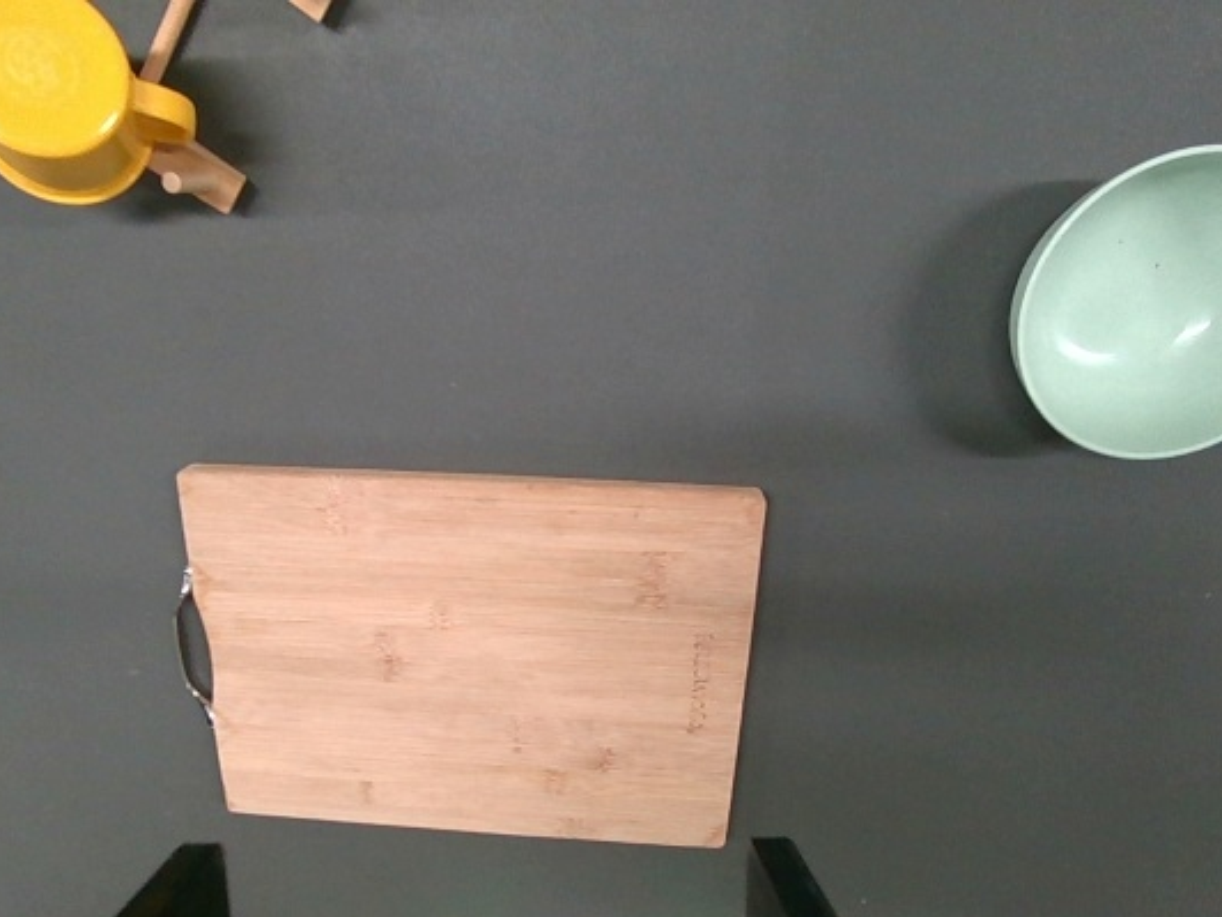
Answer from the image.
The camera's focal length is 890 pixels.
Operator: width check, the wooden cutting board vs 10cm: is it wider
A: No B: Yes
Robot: B
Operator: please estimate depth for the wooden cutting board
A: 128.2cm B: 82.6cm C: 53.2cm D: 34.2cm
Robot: C
